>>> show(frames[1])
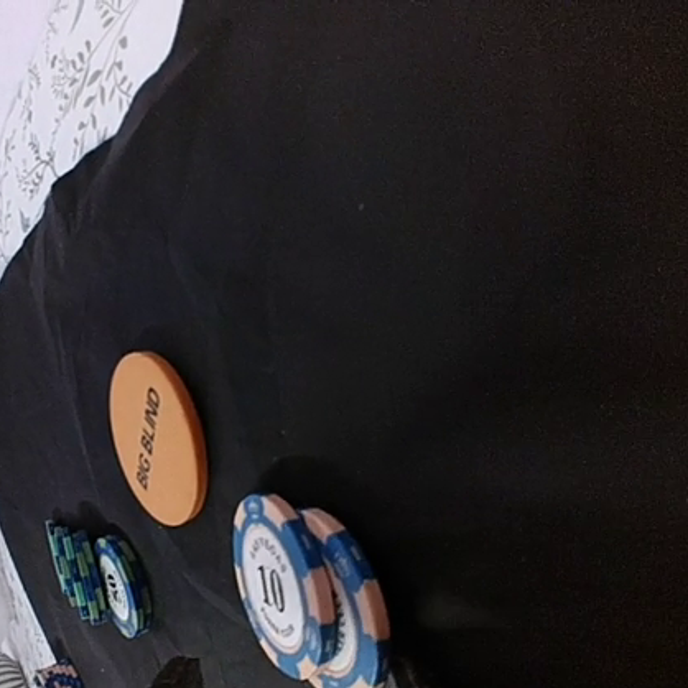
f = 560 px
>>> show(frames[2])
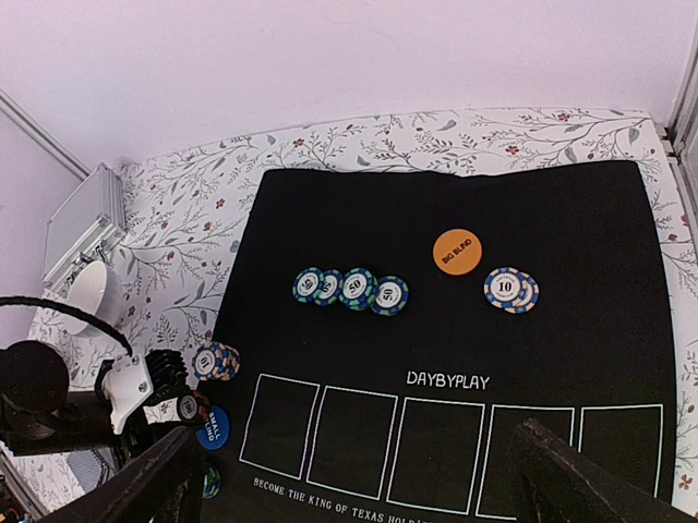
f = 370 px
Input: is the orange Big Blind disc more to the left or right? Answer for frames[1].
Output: Left
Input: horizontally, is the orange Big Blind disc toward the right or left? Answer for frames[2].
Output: Right
